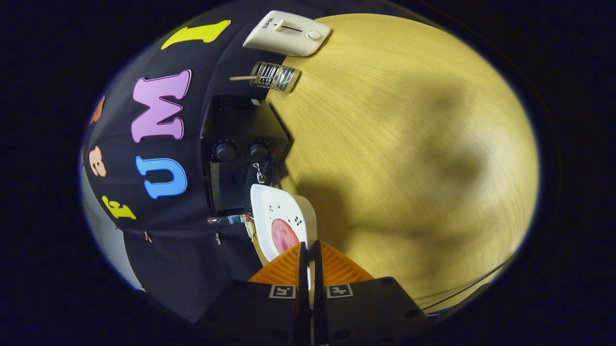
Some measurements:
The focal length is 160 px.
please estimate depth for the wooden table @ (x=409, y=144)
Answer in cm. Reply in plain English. About 15.9 centimetres from the camera.
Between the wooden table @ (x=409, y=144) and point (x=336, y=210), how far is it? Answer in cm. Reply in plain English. Straight line: 16.8 centimetres.
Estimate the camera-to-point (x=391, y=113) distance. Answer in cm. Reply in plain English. I'd estimate 16.8 centimetres.
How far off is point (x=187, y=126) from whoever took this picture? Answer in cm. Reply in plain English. It's 46.5 centimetres away.
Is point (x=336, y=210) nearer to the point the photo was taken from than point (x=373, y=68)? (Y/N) N.
